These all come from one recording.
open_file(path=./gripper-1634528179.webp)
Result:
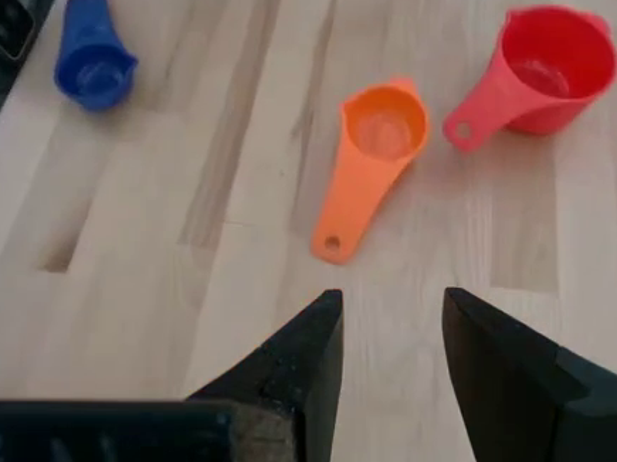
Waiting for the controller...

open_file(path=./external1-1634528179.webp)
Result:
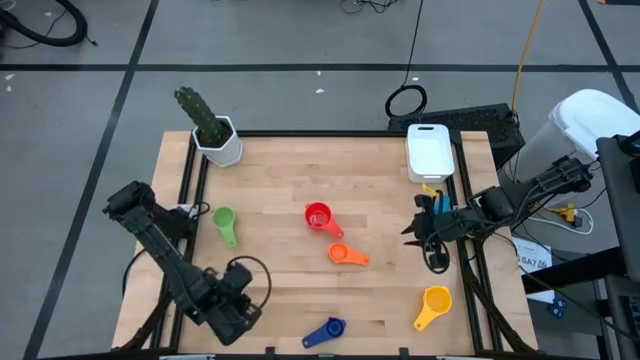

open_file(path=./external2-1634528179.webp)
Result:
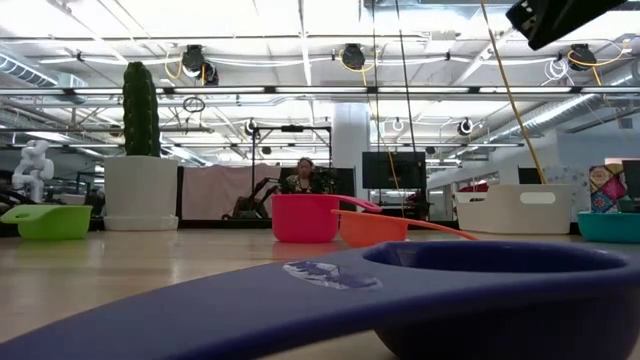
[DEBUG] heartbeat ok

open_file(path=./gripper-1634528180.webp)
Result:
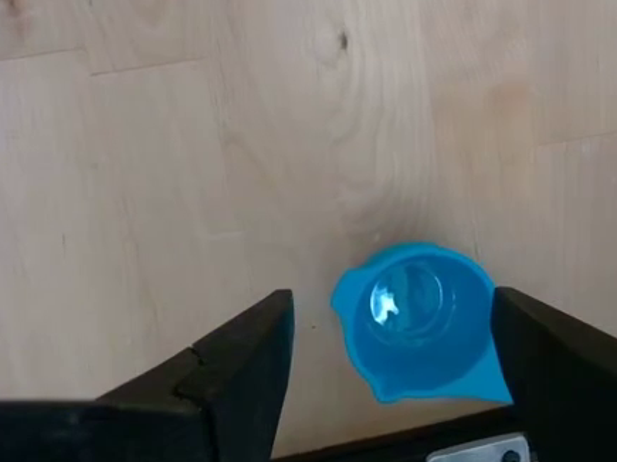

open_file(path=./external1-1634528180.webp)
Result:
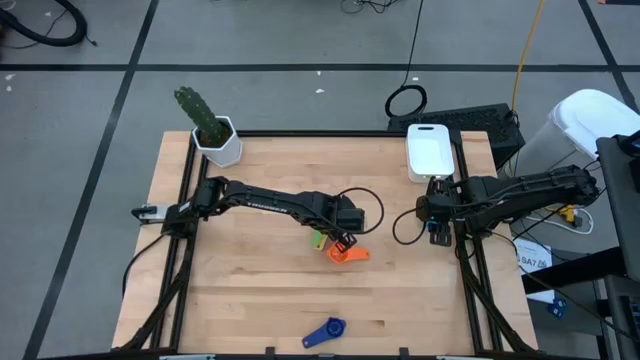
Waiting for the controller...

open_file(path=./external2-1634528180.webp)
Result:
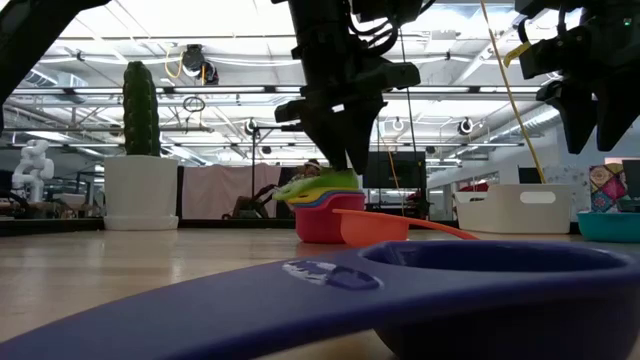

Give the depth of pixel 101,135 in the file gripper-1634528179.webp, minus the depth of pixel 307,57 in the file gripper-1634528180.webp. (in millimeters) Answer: 155 millimetres
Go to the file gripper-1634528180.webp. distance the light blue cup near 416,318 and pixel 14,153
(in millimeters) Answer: 187 millimetres
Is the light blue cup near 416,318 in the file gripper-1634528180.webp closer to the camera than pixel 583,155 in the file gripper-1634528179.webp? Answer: yep
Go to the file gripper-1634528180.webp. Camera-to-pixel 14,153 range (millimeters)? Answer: 196 millimetres
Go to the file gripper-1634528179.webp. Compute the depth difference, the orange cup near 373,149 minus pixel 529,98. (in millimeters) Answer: 47 millimetres
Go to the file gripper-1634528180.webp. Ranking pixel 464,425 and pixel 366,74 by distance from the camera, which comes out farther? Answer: pixel 464,425
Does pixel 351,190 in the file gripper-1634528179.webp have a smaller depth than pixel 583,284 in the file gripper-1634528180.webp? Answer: nope
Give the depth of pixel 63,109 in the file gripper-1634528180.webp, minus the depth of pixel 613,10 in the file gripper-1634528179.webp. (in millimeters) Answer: -188 millimetres
